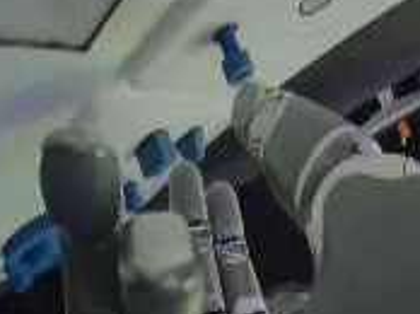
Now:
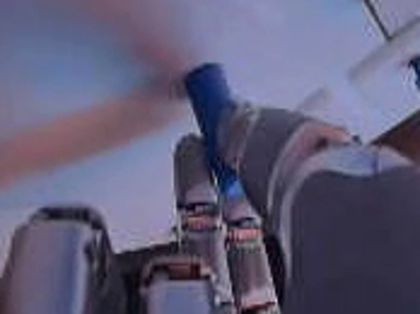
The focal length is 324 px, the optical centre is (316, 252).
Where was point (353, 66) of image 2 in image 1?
[123, 67]
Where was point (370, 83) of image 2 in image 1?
[167, 77]
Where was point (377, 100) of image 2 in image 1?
[202, 87]
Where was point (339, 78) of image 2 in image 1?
[109, 87]
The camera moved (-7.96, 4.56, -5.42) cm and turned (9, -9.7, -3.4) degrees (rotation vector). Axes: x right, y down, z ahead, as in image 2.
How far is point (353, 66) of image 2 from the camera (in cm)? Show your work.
Same point in image 1: (123, 67)
Lens distortion: too large to triangulate
Depth by eye ≈ 18.7 cm
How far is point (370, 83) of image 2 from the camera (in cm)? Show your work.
Same point in image 1: (167, 77)
Lens distortion: too large to triangulate
Depth by eye ≈ 20.8 cm
